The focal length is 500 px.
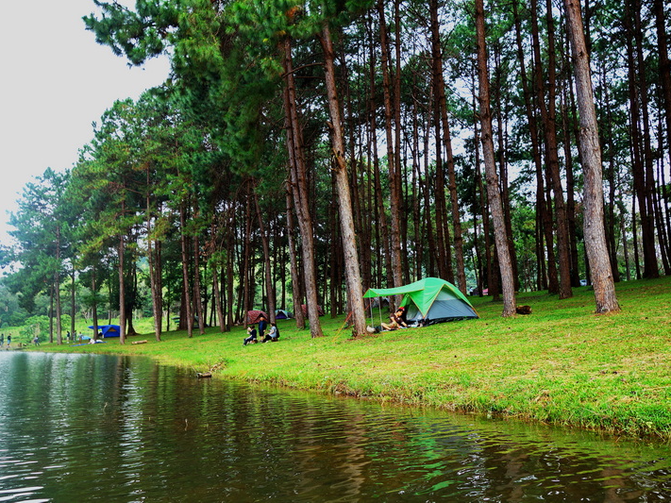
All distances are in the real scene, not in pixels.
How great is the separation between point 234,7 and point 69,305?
74533 mm

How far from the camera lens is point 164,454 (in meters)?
6.09

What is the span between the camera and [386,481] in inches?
184

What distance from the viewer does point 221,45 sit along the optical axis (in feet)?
57.3

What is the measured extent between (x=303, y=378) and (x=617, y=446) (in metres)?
7.63

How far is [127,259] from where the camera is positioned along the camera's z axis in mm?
45295

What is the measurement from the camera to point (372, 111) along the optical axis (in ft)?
82.0

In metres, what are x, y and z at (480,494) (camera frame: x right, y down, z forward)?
(1.23, 2.06, 4.26)

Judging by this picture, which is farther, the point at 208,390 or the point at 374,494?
the point at 208,390

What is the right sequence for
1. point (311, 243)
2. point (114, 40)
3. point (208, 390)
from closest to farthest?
point (208, 390) → point (114, 40) → point (311, 243)

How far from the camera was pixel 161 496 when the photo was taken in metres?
4.49

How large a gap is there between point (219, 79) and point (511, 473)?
15589 mm

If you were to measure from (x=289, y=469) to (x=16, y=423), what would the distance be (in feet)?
21.5

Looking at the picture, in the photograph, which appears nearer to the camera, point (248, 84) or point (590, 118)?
point (590, 118)

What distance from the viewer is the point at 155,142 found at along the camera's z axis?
32645mm

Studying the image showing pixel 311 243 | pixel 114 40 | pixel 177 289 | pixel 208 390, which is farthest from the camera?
pixel 177 289

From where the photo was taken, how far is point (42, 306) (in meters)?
77.4

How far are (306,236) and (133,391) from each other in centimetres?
1034

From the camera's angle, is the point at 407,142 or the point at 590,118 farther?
the point at 407,142

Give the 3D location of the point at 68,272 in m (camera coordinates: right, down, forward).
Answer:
(-27.46, 2.13, 50.86)

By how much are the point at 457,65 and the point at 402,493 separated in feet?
97.9

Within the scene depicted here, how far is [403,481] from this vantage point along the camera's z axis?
15.3ft

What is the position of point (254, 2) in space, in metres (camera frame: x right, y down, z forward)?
(-2.36, -7.23, 14.44)
